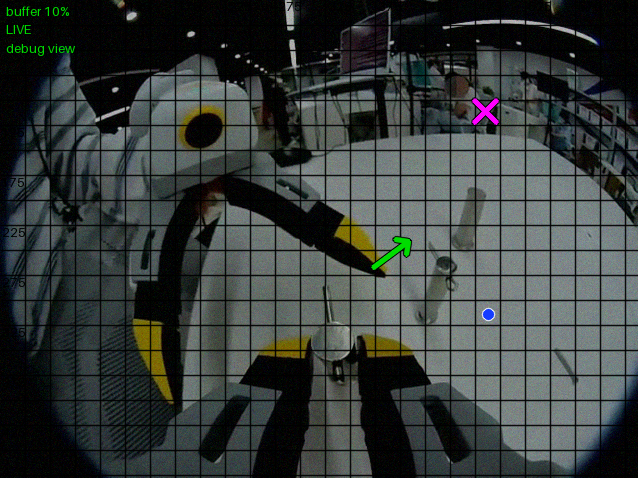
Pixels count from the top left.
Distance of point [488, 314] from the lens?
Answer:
0.132 metres
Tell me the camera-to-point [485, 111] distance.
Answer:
1.333 metres
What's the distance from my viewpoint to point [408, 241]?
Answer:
0.211 metres
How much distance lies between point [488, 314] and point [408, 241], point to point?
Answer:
0.112 metres
